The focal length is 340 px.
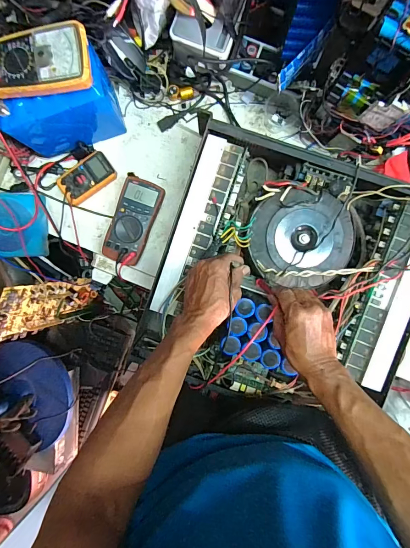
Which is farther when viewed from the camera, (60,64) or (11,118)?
(11,118)

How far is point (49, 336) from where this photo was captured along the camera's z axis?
1.079m

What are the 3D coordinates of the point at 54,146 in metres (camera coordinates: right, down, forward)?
(-0.317, -0.269, 0.679)

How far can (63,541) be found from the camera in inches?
11.37

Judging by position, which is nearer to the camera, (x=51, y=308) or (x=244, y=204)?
(x=244, y=204)

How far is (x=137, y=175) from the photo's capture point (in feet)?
2.252

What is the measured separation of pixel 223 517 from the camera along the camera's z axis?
0.322m

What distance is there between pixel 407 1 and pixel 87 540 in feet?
2.117

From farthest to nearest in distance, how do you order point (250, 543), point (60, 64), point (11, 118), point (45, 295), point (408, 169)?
point (45, 295) > point (408, 169) > point (11, 118) > point (60, 64) > point (250, 543)

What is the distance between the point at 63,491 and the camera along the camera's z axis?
336 mm

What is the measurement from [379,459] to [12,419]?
915 millimetres

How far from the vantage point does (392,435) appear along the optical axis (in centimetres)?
40.4

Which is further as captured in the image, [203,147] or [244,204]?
[244,204]

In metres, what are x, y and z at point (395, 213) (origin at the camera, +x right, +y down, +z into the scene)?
(0.319, -0.103, 0.576)

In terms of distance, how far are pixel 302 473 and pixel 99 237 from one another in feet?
1.772

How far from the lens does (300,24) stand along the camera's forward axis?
528 mm

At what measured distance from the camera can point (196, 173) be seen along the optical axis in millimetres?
559

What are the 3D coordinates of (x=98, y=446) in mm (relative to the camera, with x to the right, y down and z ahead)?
(-115, 182, 363)

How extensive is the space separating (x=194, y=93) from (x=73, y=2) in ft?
0.873

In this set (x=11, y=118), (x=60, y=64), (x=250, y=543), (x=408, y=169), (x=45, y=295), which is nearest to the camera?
(x=250, y=543)

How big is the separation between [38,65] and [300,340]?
0.543 metres

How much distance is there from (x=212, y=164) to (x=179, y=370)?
0.335m

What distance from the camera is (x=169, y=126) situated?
0.682m
